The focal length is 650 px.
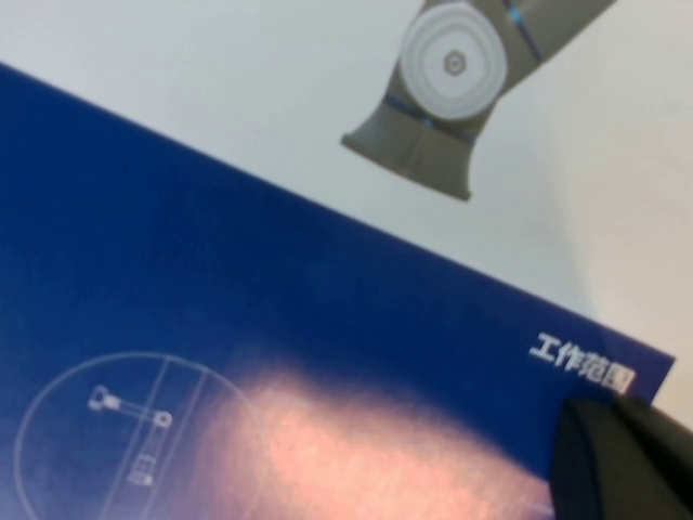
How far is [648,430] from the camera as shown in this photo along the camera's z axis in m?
0.102

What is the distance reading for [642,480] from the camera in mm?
88

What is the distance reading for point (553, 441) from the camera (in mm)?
118

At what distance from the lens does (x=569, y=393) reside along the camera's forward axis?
0.116 m

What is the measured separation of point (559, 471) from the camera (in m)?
0.115

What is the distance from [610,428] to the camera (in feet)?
0.335

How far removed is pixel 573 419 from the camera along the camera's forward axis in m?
0.109

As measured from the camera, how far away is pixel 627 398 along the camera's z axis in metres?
0.116
